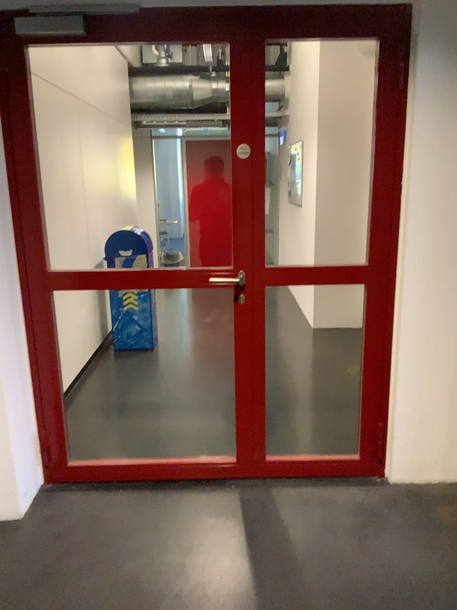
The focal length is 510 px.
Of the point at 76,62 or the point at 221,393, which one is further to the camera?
the point at 76,62

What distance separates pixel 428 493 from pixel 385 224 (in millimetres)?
1308

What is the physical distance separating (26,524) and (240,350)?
4.08 feet

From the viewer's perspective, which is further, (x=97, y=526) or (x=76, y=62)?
(x=76, y=62)

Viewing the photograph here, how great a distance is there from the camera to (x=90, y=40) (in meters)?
2.11

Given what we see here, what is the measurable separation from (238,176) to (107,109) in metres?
3.18

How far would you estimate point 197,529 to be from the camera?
222 centimetres

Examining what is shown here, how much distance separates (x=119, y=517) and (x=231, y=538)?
0.53 m

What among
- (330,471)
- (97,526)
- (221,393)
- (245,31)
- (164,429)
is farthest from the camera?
(221,393)

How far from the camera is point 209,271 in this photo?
2.42 m

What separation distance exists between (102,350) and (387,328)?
2.82 metres

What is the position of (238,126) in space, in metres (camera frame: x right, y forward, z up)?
(0.04, 2.19, 0.76)

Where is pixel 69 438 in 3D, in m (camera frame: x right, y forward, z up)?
(-0.94, 2.98, -0.79)

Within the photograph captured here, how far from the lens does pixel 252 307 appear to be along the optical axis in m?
2.40

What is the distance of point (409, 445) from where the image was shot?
2514 millimetres

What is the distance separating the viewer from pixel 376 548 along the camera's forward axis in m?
2.09

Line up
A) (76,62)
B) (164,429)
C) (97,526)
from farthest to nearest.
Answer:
(76,62) → (164,429) → (97,526)

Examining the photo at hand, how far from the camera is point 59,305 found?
355 cm

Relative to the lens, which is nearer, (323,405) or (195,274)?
(195,274)

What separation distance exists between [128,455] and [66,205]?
1.85 m

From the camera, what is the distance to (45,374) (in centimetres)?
245

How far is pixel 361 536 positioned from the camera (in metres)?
2.16

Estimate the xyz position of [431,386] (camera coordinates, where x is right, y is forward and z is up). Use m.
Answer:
(0.97, 2.45, -0.40)
